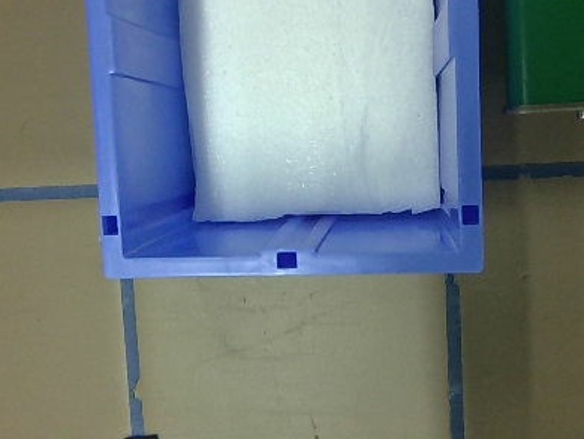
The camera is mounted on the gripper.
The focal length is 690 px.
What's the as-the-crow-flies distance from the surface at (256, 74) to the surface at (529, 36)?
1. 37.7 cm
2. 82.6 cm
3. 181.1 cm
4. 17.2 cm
4
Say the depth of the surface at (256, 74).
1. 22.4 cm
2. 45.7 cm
2
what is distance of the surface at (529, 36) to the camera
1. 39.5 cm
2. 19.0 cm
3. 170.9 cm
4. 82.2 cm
1
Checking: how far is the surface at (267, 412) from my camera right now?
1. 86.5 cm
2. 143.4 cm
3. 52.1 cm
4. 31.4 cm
3
